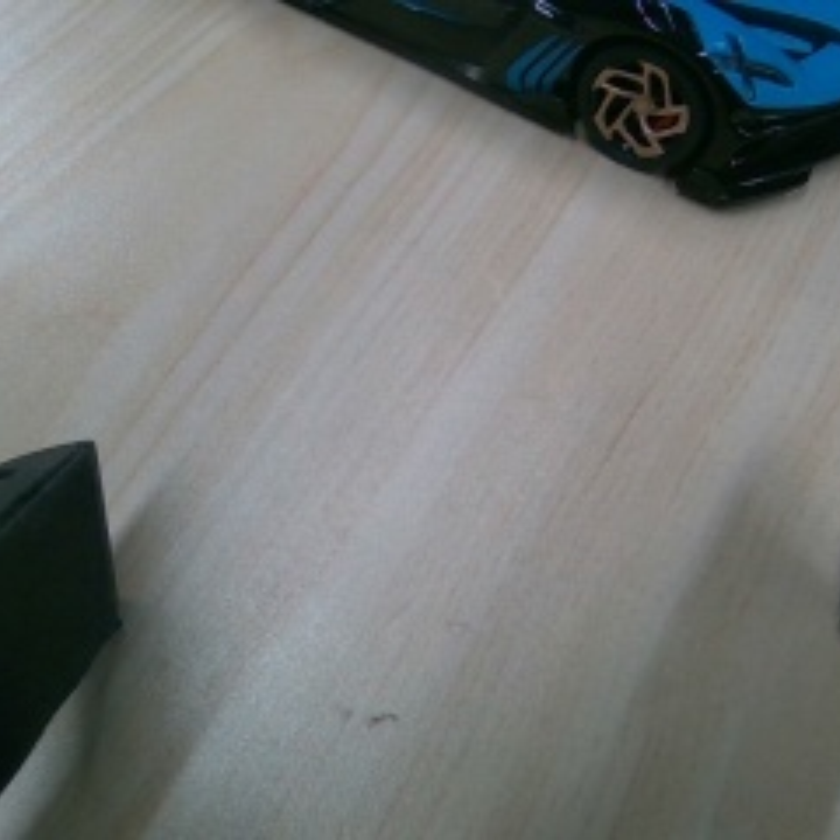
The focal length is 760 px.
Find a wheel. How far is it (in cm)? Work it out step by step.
Pixel: (642, 99)
Edges: (579, 110), (708, 110)
Size in the image = 708 - 579 = 129 px
True size ≈ 2.2 cm
Distance from the camera = focal length × true size / size in the image = 760 × 2.2 / 129 = 13.0 cm
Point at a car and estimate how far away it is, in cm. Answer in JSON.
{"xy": [719, 92], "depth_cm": 11.4}
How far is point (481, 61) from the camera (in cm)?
13.3
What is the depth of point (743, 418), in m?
0.111
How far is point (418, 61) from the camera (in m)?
0.141
